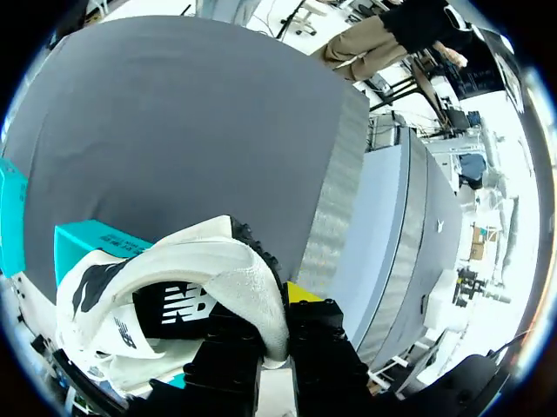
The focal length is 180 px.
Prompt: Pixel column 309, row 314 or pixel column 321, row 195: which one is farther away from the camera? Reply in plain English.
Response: pixel column 321, row 195

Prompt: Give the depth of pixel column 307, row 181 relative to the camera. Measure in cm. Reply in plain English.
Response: About 42.9 centimeters from the camera.

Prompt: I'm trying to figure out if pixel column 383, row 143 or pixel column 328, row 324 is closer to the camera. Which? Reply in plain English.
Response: The nearer one is pixel column 328, row 324.

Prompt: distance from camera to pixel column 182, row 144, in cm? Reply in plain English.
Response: That's 32.2 centimeters.

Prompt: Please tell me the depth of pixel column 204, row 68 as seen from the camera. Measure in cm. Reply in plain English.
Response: About 32.1 centimeters.

